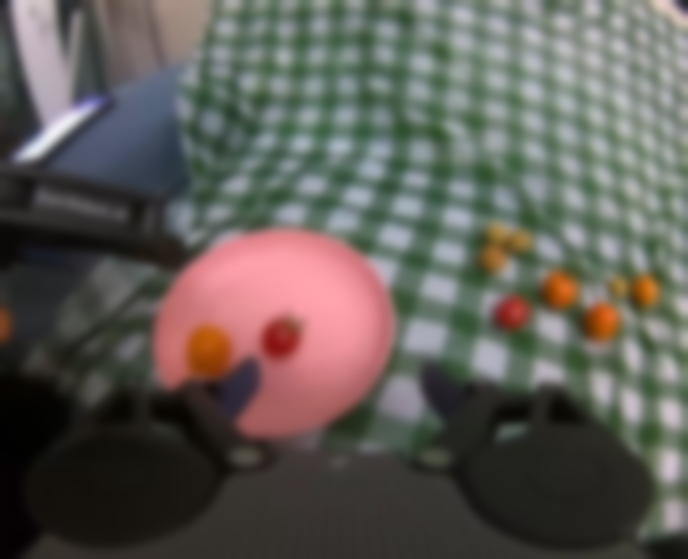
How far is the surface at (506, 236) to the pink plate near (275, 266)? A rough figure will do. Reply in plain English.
248 millimetres
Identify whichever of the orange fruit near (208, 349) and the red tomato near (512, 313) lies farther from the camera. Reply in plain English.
It would be the red tomato.
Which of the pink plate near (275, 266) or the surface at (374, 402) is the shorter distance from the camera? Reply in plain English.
The surface at (374, 402).
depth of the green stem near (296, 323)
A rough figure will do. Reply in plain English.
Maybe 264 millimetres.
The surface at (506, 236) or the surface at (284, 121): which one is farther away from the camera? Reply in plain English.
That's the surface at (284, 121).
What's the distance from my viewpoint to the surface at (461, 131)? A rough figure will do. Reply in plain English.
Close to 396 millimetres.
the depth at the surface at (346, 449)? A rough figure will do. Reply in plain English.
Depth: 203 millimetres.
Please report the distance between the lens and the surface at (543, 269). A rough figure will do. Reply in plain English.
The surface at (543, 269) sits about 303 millimetres away.
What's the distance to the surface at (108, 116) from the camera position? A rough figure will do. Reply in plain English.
Estimated at 266 millimetres.
